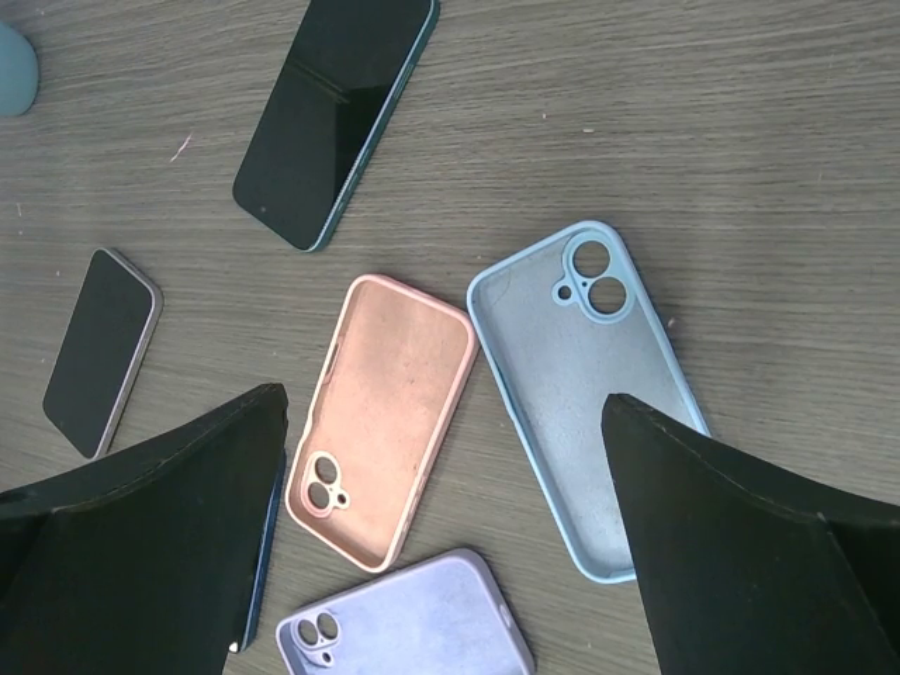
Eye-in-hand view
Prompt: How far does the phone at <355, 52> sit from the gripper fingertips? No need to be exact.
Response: 213 millimetres.

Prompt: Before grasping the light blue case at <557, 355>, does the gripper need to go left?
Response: No.

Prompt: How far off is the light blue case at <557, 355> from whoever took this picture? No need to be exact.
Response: 251 millimetres.

